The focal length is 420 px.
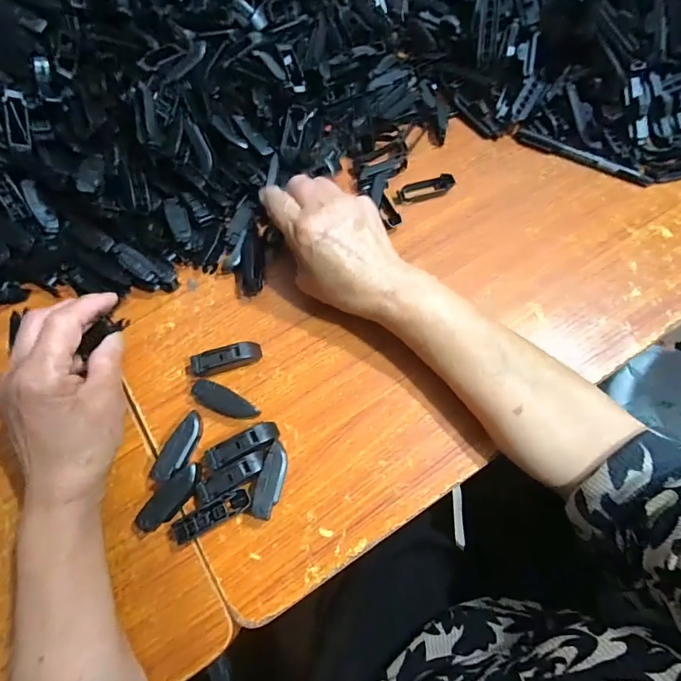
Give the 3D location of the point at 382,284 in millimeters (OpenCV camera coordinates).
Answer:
(31, -42, 319)

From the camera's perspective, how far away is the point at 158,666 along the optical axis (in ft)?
0.93

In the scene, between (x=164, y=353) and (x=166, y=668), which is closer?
(x=166, y=668)

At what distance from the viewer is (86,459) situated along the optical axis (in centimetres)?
27.7

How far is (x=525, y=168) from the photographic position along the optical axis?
1.432ft

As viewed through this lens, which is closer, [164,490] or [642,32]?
[164,490]

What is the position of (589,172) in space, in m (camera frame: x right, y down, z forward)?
(0.255, -0.172, 0.434)

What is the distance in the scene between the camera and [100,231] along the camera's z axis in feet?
1.22

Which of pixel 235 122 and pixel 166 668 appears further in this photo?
pixel 235 122

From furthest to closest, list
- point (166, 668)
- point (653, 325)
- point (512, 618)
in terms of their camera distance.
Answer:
point (653, 325) → point (512, 618) → point (166, 668)

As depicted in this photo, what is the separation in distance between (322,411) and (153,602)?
6.97 inches

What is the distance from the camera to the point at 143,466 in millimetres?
330

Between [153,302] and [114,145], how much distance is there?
0.14m

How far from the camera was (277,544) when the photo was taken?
306 millimetres

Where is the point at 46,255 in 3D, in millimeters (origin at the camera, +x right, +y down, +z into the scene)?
(-254, -73, 366)

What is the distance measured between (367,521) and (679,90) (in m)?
0.50

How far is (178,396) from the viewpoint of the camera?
34.8 cm

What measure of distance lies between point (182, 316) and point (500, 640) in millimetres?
355

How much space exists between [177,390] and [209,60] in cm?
29.7

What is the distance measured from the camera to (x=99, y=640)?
10.10 inches

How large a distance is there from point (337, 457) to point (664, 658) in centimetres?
21.0

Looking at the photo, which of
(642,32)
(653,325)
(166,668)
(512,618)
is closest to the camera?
(166,668)

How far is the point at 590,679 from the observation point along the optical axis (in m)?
0.21
